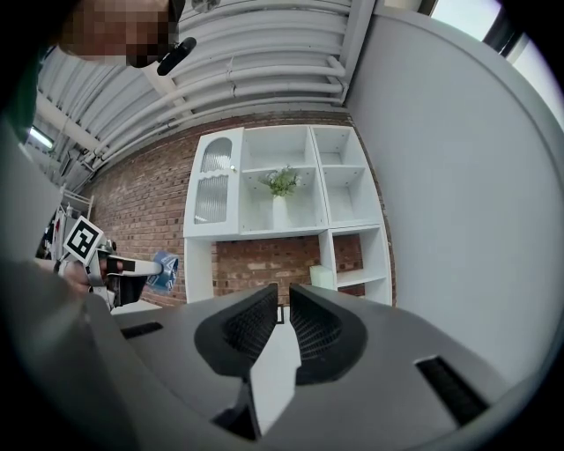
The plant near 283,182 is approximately 16 centimeters in width.
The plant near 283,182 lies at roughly 63 centimeters from the camera.
